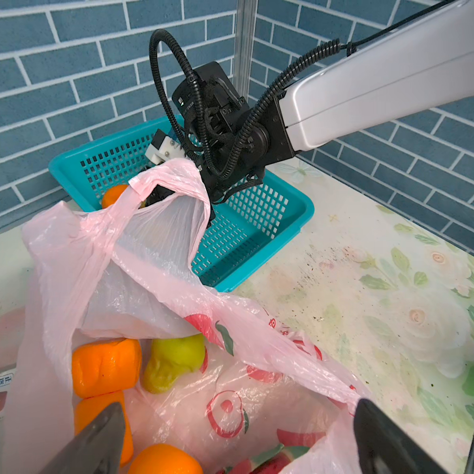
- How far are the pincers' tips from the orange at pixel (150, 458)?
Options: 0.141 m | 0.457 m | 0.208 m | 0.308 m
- 0.208 m
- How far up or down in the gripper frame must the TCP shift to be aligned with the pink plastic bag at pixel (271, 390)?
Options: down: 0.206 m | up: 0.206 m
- down: 0.206 m
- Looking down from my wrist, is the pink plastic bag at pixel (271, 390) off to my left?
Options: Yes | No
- No
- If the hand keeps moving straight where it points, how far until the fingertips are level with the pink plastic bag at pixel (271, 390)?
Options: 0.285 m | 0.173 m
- 0.173 m
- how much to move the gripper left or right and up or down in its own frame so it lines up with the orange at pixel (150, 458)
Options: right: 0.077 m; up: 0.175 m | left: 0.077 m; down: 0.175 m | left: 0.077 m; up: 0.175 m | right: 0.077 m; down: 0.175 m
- left: 0.077 m; down: 0.175 m
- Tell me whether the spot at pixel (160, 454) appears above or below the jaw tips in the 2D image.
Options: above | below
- below
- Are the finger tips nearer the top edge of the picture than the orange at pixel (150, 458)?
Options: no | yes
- yes
